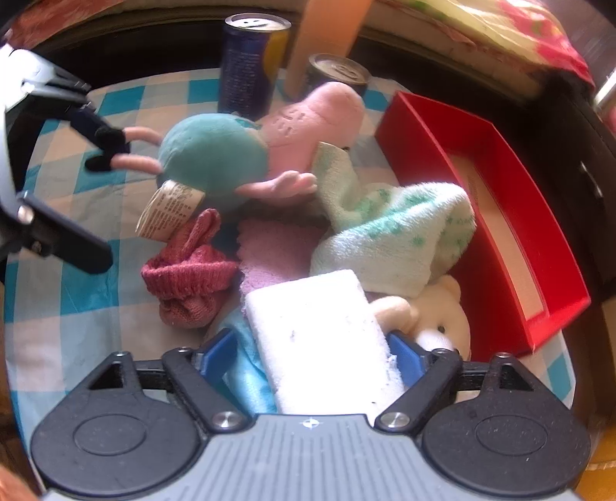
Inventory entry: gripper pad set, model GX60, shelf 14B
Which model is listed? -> The listed model is GX60.
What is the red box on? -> A checkered tablecloth
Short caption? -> Gripper over a cluttered checkered tablecloth
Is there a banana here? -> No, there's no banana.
which one is more distant the empty red box near (x=496, y=216) or the white sponge near (x=323, y=340) -> The empty red box is more distant.
